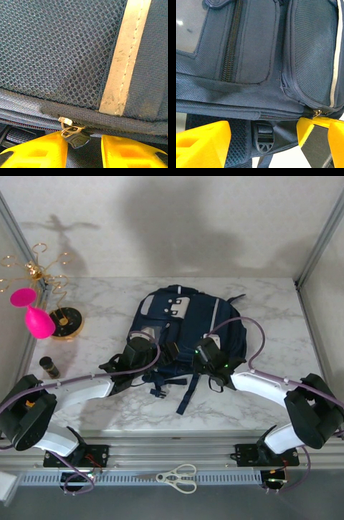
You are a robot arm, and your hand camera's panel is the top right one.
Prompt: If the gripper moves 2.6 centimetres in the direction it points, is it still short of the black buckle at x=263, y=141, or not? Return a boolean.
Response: true

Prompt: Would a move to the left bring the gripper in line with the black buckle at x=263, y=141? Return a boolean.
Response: true

